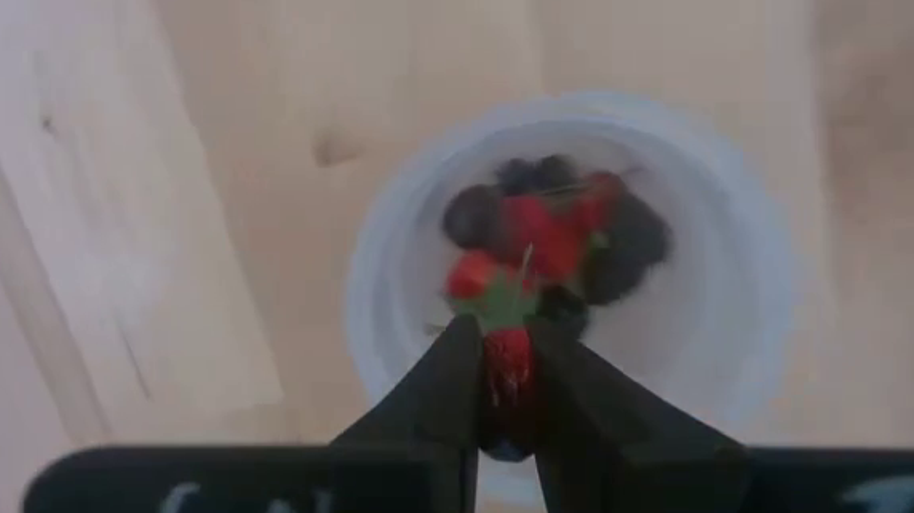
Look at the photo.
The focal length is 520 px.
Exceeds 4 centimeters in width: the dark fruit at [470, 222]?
No.
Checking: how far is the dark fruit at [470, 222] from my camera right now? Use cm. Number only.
20.4
